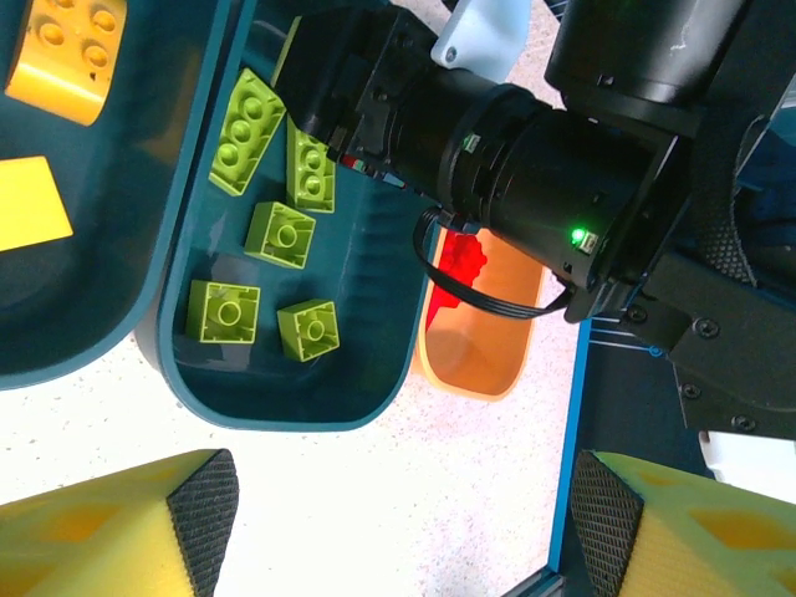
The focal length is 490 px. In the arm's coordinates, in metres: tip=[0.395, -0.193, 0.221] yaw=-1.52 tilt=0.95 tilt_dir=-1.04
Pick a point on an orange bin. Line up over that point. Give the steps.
Orange bin: at (470, 353)
Where the gripper would land: (67, 345)
Gap right in the image ~ 0.325 m
Gap up in the image ~ -0.054 m
Image right, in the arm's axes = (cos(yaw), sin(yaw)) = (cos(-1.52), sin(-1.52)) = (0.051, -0.999)
Image up, in the arm's axes = (-sin(yaw), cos(yaw)) = (0.999, 0.051)
Move = gap right * image right + gap up * image up = 0.325 * (0.051, -0.999) + (-0.054) * (0.999, 0.051) = (-0.037, -0.327) m
New position = tip + move = (0.395, -0.193) + (-0.037, -0.327) = (0.358, -0.520) m
Length of the move = sqrt((-0.037)**2 + (-0.327)**2) = 0.329 m
Lined up already (within 0.02 m)? 0.329 >= 0.02, so no
